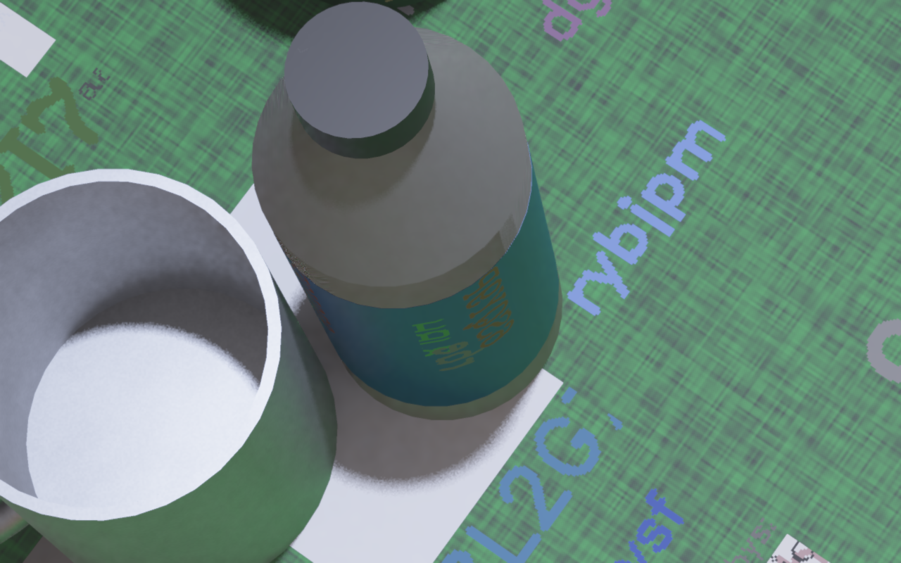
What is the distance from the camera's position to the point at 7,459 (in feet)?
2.473

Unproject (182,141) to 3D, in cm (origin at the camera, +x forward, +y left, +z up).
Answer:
(80.7, 7.2, 3.8)

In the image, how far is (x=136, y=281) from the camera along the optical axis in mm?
781

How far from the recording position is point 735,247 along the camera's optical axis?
30.80 inches

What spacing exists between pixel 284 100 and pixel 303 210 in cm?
2.5

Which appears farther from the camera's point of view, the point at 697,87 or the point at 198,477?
the point at 697,87

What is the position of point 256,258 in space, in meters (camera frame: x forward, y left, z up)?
(0.696, 0.045, 0.005)

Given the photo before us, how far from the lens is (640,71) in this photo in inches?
31.46

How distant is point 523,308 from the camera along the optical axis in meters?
0.722

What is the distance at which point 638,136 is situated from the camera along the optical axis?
79.4 cm

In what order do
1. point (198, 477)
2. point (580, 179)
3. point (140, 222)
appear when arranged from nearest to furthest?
point (198, 477) < point (140, 222) < point (580, 179)

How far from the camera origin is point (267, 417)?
0.691 meters

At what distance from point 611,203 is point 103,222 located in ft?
0.457

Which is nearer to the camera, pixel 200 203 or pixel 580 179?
pixel 200 203

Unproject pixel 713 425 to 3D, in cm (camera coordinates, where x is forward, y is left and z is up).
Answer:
(77.0, -6.8, -3.7)

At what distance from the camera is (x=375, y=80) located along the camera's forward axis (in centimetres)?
61.6

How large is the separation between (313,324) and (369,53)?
18.1 centimetres

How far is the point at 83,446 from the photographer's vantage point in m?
0.781

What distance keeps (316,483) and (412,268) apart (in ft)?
0.402

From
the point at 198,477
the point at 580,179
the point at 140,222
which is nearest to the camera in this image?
the point at 198,477

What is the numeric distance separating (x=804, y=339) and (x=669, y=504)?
0.183 feet

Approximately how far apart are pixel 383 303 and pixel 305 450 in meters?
0.077
